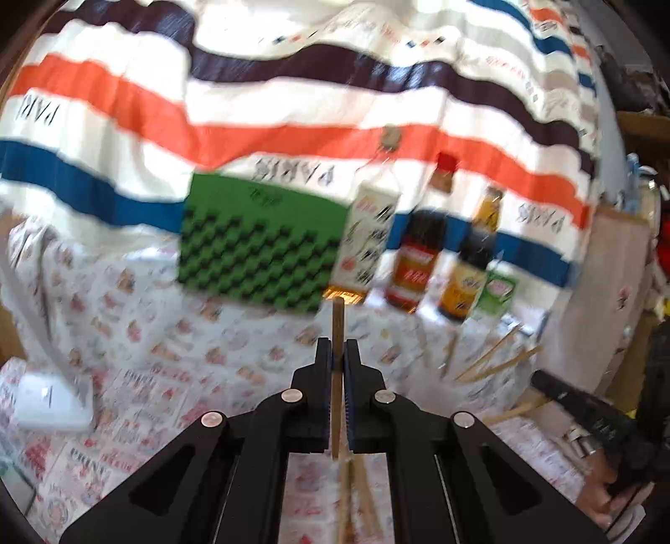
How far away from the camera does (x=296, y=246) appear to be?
0.27 m

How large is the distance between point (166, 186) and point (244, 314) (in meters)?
0.20

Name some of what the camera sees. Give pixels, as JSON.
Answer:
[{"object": "wooden chopstick", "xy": [337, 330]}]

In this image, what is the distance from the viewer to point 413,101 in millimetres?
312

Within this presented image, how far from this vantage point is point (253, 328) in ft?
1.03

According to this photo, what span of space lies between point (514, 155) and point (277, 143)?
40.8 cm

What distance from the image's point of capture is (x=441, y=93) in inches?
11.64

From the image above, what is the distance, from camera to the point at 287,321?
32.0cm

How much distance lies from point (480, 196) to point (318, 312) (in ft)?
1.05

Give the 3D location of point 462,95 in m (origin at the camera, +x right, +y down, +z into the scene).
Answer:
(0.219, -0.312, 0.312)

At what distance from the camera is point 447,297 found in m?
0.41

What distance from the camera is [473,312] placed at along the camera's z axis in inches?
17.37

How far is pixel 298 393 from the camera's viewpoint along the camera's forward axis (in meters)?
0.08

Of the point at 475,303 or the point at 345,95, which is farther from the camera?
the point at 475,303

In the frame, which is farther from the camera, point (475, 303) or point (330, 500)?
point (475, 303)

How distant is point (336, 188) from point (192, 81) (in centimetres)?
27.9

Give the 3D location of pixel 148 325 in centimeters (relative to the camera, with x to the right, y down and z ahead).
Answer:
(-25.1, 6.2, 27.9)

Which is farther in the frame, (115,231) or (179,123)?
(115,231)
